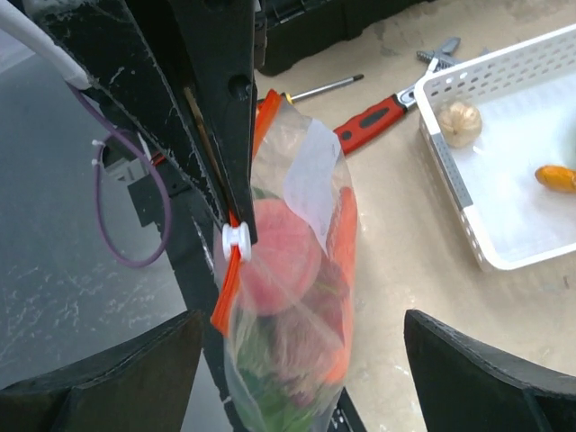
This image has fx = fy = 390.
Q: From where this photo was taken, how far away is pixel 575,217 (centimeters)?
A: 39.8 centimeters
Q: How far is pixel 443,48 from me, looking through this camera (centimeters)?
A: 48.1 centimeters
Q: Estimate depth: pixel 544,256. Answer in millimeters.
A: 323 millimeters
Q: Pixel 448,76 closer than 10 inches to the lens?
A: no
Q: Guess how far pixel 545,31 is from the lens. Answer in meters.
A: 0.469 meters
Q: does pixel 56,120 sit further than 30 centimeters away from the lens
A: yes
